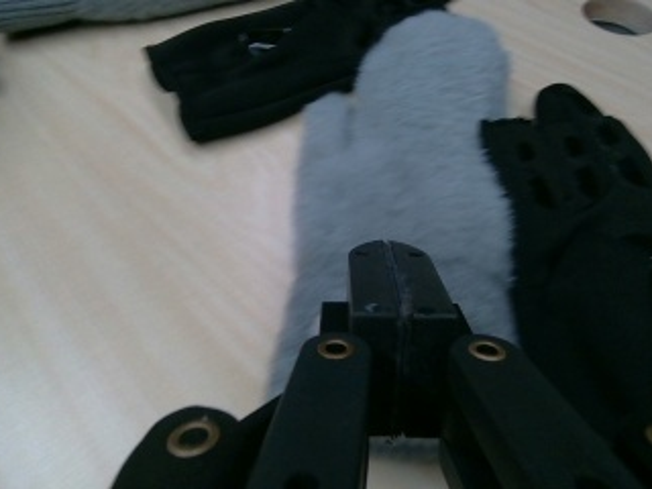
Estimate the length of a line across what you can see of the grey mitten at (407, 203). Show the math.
Real size ~ 9.2 cm
Edges: (292, 207), (508, 201)
Size in pixels = sqrt((508 - 292)**2 + (207 - 201)**2) = 216 px
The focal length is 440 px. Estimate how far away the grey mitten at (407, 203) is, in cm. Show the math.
Depth = focal length * real size / size in pixels = 440 * 9.2 / 216 = 18.7 cm
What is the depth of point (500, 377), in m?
0.065
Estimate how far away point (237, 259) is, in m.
0.192
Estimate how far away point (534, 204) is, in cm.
18.7
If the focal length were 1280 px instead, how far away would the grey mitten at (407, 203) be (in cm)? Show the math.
Depth = focal length * real size / size in pixels = 1280 * 9.2 / 216 = 54.5 cm
